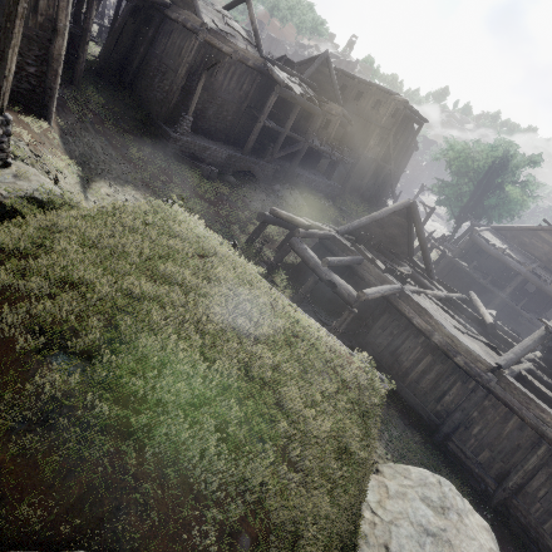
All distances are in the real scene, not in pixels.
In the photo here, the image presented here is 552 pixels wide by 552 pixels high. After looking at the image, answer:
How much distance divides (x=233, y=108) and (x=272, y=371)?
22.7 m

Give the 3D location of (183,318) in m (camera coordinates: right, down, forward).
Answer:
(-1.77, 0.77, 7.78)

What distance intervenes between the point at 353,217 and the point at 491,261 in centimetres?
1148

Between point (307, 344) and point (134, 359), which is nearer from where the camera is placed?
point (134, 359)

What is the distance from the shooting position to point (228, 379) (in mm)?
7309

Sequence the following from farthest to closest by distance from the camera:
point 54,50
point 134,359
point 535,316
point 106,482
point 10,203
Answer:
point 535,316 > point 54,50 > point 10,203 > point 134,359 > point 106,482

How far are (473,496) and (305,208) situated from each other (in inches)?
797

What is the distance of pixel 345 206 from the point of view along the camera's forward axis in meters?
35.0

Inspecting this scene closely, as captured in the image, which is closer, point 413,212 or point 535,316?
point 413,212

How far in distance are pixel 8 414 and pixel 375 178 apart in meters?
42.6

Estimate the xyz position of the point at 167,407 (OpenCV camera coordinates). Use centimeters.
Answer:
(-170, 202, 644)

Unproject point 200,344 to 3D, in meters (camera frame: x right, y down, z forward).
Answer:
(-1.38, 1.22, 7.42)

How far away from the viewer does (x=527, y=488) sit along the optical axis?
1328 cm

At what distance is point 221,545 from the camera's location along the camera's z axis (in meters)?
5.66

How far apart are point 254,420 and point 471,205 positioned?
140 ft

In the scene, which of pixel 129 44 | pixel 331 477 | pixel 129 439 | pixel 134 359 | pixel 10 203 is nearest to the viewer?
pixel 129 439

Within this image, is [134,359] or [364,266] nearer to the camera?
[134,359]

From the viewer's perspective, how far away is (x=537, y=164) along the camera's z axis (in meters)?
40.1

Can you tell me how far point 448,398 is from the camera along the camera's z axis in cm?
1521

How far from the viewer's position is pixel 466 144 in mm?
40011

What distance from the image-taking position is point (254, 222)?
75.8ft

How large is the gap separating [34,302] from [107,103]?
1932 centimetres

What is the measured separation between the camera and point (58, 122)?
16.4m
